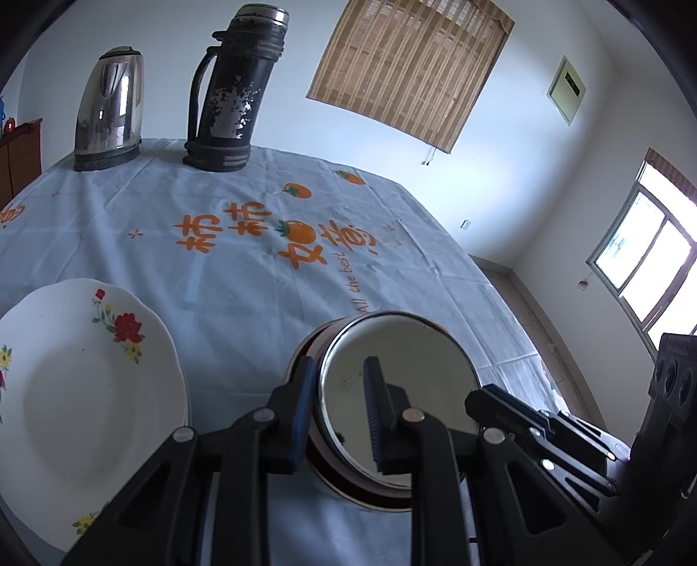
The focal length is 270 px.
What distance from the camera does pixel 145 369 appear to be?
0.124 metres

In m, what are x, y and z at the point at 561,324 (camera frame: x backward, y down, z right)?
(-2.276, 0.306, 2.536)

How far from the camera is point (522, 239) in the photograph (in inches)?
102.96

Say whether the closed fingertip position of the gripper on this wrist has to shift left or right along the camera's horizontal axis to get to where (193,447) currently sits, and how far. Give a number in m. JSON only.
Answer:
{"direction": "left", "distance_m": 0.043}

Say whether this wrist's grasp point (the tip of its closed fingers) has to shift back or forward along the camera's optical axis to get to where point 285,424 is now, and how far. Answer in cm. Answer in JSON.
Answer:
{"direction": "back", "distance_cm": 5.4}

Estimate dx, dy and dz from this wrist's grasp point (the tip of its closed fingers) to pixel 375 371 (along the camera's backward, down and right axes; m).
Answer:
(0.024, -0.005, 0.014)

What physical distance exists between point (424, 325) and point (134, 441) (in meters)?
0.203

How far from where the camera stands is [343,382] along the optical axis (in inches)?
6.31

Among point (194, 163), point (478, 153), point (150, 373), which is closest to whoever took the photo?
point (150, 373)

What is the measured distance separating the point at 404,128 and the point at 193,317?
195.4 cm

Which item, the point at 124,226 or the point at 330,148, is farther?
the point at 330,148

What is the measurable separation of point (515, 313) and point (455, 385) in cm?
285.8

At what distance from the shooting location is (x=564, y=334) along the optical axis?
221.7 cm

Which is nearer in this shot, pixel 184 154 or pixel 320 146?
pixel 184 154

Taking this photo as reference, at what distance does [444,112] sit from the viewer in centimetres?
152.5

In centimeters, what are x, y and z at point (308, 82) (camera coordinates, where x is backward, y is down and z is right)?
(-125.3, -134.6, -20.0)

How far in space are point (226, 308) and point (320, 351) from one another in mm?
124

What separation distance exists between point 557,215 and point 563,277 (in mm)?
767

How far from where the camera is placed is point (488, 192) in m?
2.096

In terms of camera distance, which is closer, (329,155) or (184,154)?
(184,154)

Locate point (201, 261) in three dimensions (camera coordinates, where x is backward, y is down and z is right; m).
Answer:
(-0.245, -0.037, -0.143)

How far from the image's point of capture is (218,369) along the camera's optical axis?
0.177 metres

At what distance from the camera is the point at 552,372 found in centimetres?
191.1

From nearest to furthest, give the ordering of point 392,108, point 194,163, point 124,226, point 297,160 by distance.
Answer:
point 124,226, point 194,163, point 297,160, point 392,108

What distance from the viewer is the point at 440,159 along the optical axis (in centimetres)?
180.9

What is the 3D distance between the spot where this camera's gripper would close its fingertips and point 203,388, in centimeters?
10.5

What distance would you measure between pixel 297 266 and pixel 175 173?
30.6 centimetres
